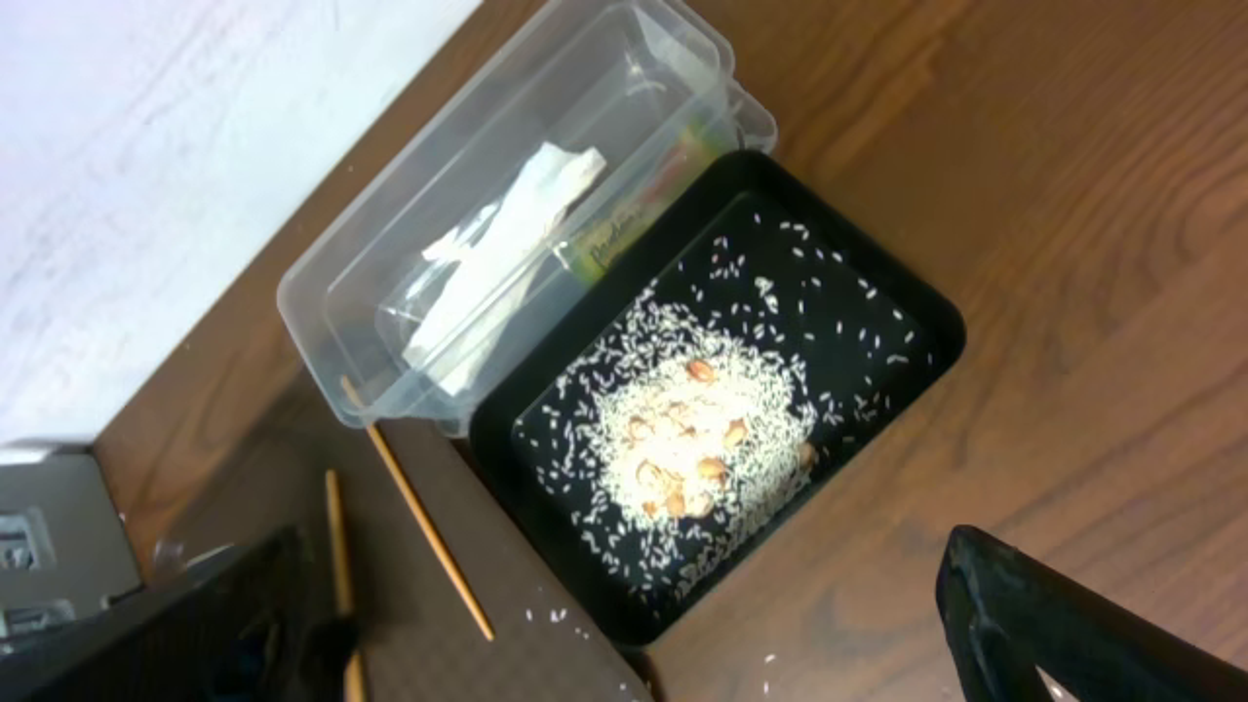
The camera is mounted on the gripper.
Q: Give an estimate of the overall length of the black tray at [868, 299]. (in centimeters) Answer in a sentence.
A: The longest side of the black tray at [868, 299] is approximately 28.7 centimeters.
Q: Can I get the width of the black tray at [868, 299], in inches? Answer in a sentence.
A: The black tray at [868, 299] has a width of 7.5 inches.
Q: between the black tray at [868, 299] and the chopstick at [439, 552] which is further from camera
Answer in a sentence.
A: Measured from the camera, the farther of the black tray at [868, 299] and the chopstick at [439, 552] is the chopstick.
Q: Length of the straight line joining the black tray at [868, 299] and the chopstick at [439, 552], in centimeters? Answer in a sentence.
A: As the crow flies, the black tray at [868, 299] to the chopstick at [439, 552] is 34.1 centimeters.
